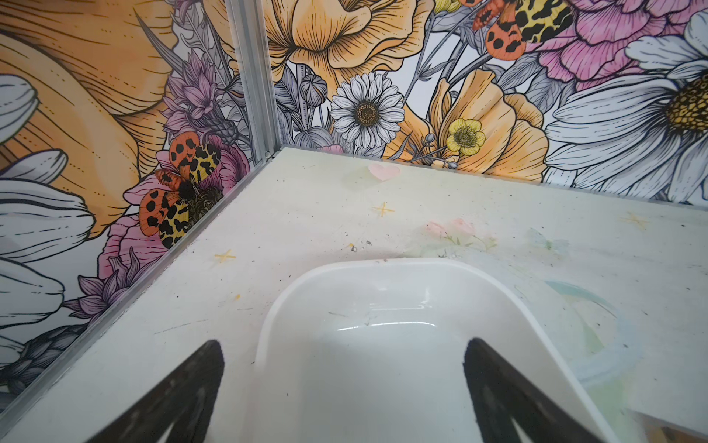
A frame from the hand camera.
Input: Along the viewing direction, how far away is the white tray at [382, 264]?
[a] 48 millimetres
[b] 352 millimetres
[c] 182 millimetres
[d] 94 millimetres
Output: c
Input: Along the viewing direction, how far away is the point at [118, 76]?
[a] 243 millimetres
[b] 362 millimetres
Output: a
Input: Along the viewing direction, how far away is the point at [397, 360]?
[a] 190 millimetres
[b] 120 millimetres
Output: a
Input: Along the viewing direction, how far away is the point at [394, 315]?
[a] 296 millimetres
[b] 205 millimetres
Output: b
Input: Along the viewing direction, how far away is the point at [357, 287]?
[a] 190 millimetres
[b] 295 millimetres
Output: a
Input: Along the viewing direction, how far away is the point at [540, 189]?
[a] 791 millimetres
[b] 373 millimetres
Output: b
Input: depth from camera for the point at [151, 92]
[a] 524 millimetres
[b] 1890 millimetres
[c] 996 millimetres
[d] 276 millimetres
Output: d
